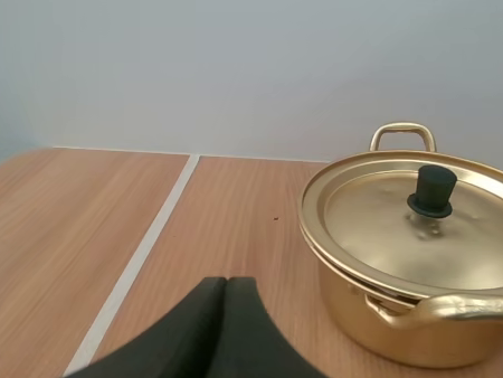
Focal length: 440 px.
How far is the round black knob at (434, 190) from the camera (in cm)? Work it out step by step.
True span: about 3.3 cm
Endpoints: (425, 216), (444, 167)
Span in pixels = sqrt((444 - 425)^2 + (216 - 167)^2) = 53 px
Distance from the camera = focal length * true span / span in pixels = 440 * 3.3 / 53 = 27.4 cm
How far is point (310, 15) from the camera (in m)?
0.417
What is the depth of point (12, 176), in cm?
46.2
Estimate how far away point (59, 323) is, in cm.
28.9
